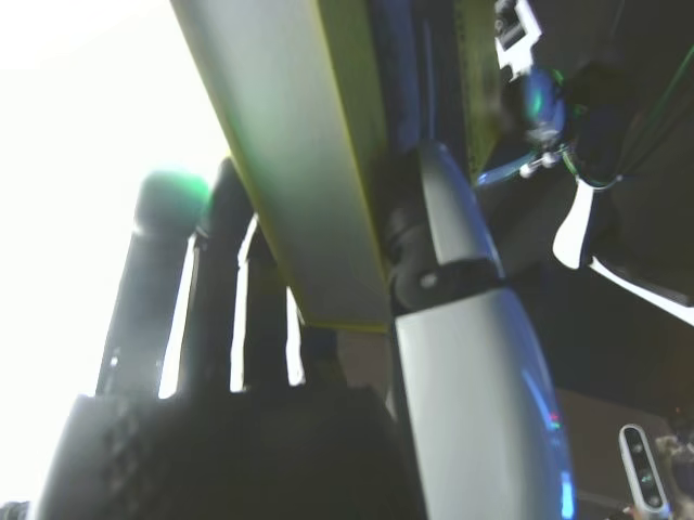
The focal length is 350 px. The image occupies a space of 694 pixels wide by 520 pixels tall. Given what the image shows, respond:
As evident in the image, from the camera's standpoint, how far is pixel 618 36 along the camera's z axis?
1.341 feet

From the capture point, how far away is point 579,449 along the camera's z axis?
37.14 inches

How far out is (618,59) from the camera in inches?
16.67

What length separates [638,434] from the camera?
12.71 inches
